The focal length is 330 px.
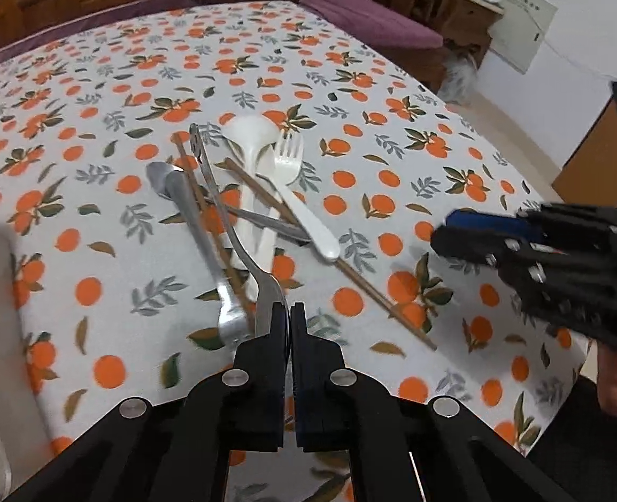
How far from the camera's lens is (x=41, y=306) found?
16.5 cm

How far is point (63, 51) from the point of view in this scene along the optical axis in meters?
0.35

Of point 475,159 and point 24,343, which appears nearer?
point 24,343

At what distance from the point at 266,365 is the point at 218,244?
0.464 feet

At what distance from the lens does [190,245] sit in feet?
0.71

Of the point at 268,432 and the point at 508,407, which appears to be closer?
the point at 268,432

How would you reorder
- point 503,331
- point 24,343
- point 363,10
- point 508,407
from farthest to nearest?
1. point 363,10
2. point 503,331
3. point 508,407
4. point 24,343

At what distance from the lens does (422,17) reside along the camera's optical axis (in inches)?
39.83

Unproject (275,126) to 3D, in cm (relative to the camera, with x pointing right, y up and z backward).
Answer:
(-2.9, 11.0, -27.5)

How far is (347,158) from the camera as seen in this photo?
0.29m

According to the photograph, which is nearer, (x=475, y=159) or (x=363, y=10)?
(x=475, y=159)

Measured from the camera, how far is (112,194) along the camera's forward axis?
22.4cm

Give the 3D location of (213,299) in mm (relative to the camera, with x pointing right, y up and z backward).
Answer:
(-59, -31, -198)

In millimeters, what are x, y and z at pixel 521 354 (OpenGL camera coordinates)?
(171, -84, -215)

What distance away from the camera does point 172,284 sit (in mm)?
197

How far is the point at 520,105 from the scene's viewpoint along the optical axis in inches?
52.20

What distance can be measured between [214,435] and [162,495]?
19mm

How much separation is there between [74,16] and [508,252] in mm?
1310

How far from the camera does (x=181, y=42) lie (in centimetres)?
38.7

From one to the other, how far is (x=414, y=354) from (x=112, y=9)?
1.23m

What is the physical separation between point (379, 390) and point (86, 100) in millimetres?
397

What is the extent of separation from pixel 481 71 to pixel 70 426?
1982mm

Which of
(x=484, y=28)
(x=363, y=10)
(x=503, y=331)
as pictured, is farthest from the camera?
(x=484, y=28)
